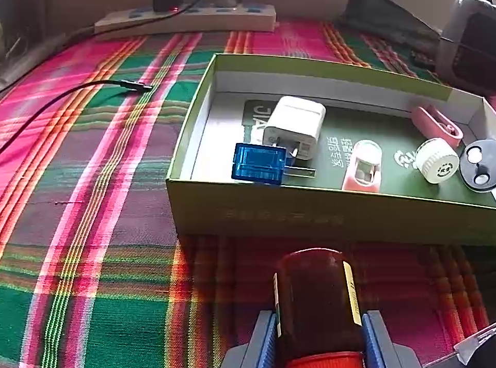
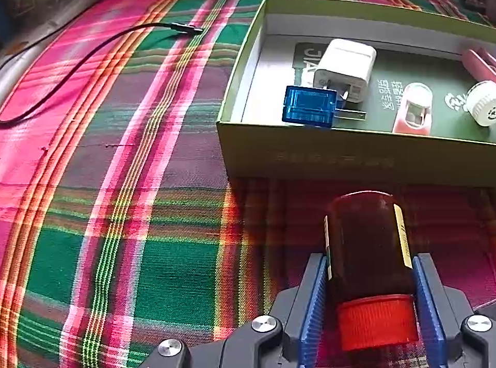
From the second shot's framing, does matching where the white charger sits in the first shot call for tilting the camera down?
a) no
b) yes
a) no
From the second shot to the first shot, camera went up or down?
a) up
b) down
a) up
